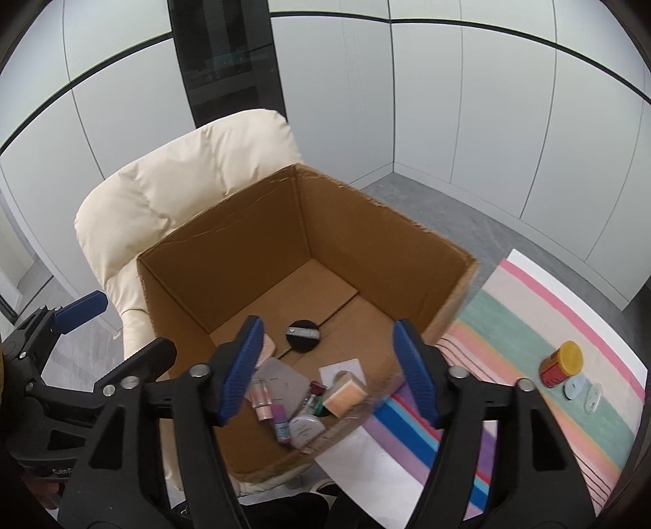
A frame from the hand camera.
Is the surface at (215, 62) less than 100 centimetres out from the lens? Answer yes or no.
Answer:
Yes.
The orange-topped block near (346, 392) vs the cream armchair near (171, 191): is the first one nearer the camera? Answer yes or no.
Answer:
Yes.
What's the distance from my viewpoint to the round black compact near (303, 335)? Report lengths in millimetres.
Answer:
Around 375 millimetres.
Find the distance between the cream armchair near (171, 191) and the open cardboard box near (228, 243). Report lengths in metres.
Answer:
Around 0.198 metres.
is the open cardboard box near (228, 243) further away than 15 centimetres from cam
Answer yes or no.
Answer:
Yes.
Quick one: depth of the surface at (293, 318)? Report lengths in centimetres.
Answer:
Around 42.2 centimetres.
